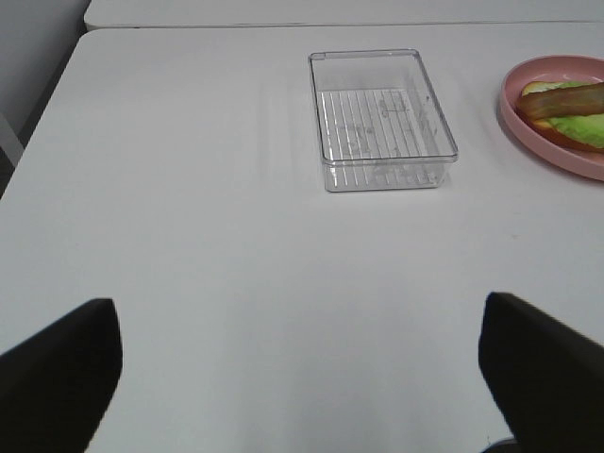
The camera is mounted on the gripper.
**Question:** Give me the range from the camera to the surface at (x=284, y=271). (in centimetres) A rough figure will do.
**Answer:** 42

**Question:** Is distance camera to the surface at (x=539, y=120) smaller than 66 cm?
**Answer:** Yes

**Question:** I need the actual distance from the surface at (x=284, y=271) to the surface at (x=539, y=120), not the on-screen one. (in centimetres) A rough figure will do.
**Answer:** 34

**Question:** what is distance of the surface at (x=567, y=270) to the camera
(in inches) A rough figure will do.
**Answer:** 17

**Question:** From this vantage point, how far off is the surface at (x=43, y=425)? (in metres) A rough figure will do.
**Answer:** 0.09

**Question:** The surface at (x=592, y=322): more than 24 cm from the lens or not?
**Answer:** Yes

